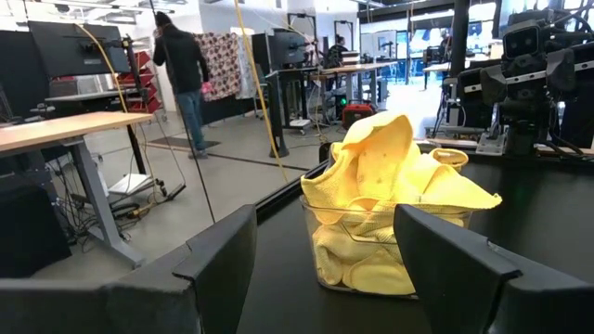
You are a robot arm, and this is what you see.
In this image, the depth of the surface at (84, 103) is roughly 2.2 metres.
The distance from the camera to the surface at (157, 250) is 1.9 metres.
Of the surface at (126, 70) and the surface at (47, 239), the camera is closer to the surface at (47, 239).
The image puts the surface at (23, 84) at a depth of 2.3 metres.
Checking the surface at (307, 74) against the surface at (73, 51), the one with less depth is the surface at (73, 51).
